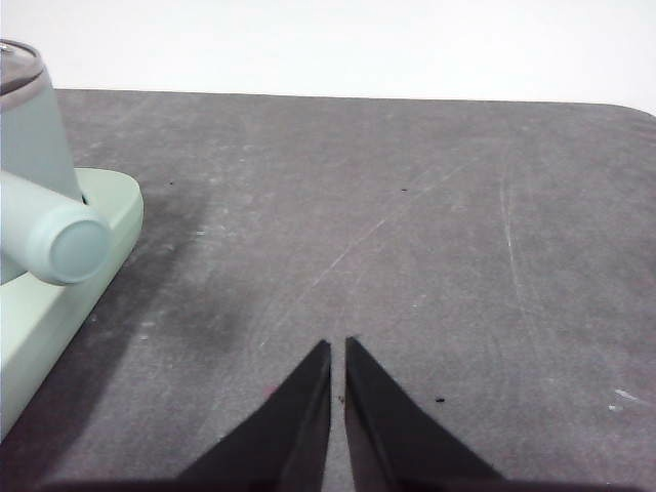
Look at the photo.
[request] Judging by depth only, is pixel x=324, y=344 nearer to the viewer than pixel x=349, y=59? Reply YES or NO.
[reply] YES
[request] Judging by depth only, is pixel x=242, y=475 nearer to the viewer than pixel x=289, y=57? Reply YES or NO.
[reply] YES
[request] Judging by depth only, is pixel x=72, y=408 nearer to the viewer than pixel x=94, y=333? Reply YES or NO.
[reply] YES
